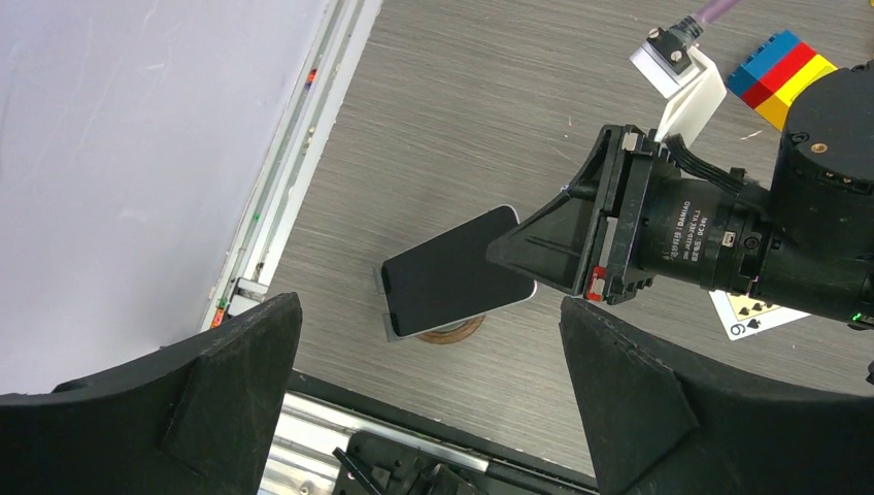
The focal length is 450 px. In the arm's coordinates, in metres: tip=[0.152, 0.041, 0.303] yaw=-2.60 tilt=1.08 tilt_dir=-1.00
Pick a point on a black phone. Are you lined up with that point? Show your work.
Black phone: at (444, 286)
Going straight down, the gripper lands at: (445, 327)
Gap right in the picture ~ -0.001 m
Gap up in the picture ~ 0.032 m
Picture right, in the arm's axes = (cos(yaw), sin(yaw)) = (cos(-2.60), sin(-2.60)) = (-0.857, -0.516)
Picture up, in the arm's axes = (-sin(yaw), cos(yaw)) = (0.516, -0.857)
Move = gap right * picture right + gap up * picture up = -0.001 * (-0.857, -0.516) + 0.032 * (0.516, -0.857) = (0.017, -0.027) m
Target = tip + move = (0.152, 0.041) + (0.017, -0.027) = (0.169, 0.014) m
Length of the move = sqrt(0.017**2 + (-0.027)**2) = 0.032 m
Lined up (within 0.02 m)? 0.032 >= 0.02, so no
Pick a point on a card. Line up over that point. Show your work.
Card: at (750, 317)
Going straight down, the gripper lands at: (445, 327)
Gap right in the picture ~ 0.291 m
Gap up in the picture ~ 0.010 m
Picture right, in the arm's axes = (cos(yaw), sin(yaw)) = (cos(-2.60), sin(-2.60)) = (-0.857, -0.516)
Picture up, in the arm's axes = (-sin(yaw), cos(yaw)) = (0.516, -0.857)
Move = gap right * picture right + gap up * picture up = 0.291 * (-0.857, -0.516) + 0.010 * (0.516, -0.857) = (-0.244, -0.159) m
Target = tip + move = (0.152, 0.041) + (-0.244, -0.159) = (-0.092, -0.118) m
Length of the move = sqrt((-0.244)**2 + (-0.159)**2) = 0.291 m
Lined up before moving (within 0.02 m)? 0.291 >= 0.02, so no
